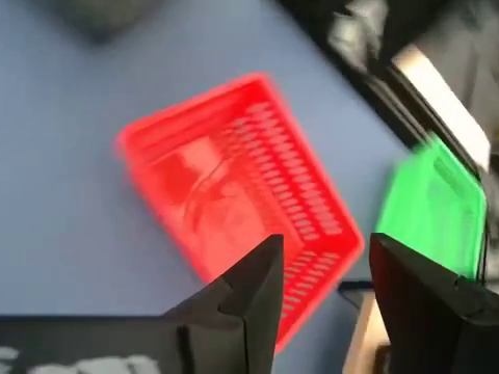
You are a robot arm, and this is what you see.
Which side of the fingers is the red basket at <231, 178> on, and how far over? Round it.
About 0.06 meters left, I think.
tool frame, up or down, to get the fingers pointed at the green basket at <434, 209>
You'd move down.
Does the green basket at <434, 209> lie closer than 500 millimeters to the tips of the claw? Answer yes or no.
yes
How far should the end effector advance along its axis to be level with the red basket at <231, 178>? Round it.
About 0.15 meters, forward only.
